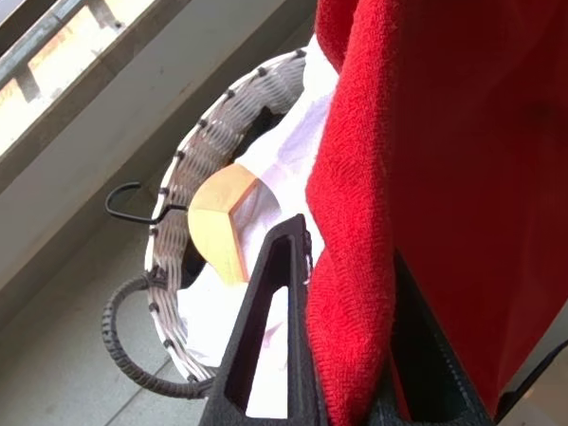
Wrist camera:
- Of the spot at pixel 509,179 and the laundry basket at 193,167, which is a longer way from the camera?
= laundry basket at 193,167
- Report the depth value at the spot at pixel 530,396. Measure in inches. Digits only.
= 22.1
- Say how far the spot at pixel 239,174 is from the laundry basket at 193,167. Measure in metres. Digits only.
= 0.062
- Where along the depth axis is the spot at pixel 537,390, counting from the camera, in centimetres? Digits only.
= 56.4
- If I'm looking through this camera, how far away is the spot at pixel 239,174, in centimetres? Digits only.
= 59.3
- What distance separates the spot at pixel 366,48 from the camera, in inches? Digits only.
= 3.5
